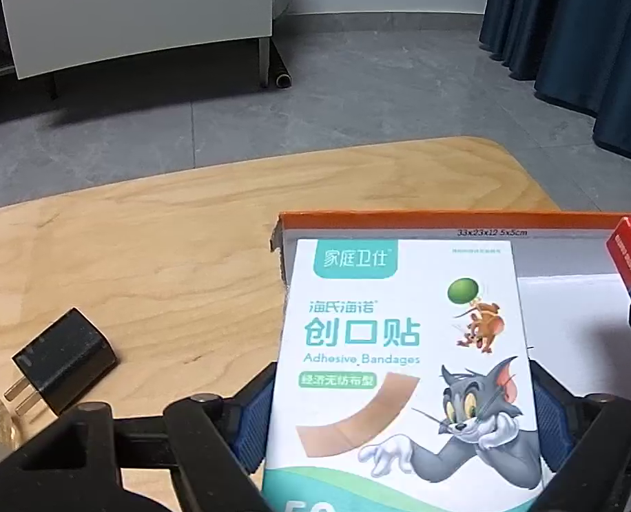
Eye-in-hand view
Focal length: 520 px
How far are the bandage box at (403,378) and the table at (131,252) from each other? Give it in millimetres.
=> About 230mm
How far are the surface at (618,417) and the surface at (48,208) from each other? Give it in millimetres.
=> About 371mm
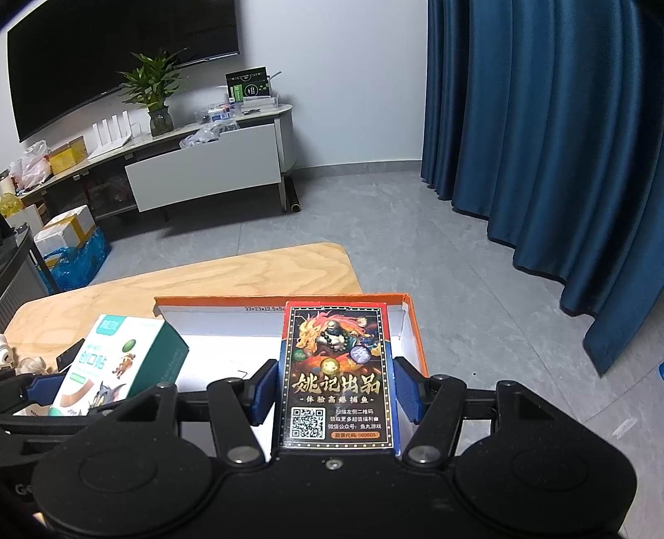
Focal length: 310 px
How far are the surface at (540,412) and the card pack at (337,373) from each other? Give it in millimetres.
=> About 84mm
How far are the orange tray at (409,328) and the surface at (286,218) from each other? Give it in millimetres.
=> About 1145mm
